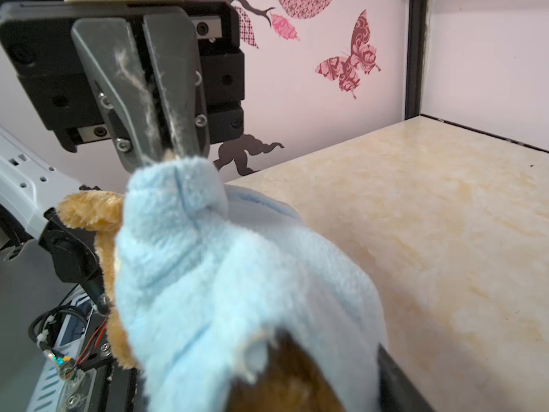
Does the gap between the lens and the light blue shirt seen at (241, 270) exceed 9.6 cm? No.
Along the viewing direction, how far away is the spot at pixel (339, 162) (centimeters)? 61.8 cm.
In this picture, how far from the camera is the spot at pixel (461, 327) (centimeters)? 27.9 cm.
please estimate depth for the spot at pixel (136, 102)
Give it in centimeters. 9.7 cm.
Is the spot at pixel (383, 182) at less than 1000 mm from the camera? Yes.
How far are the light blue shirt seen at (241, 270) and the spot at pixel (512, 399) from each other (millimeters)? 297 mm.
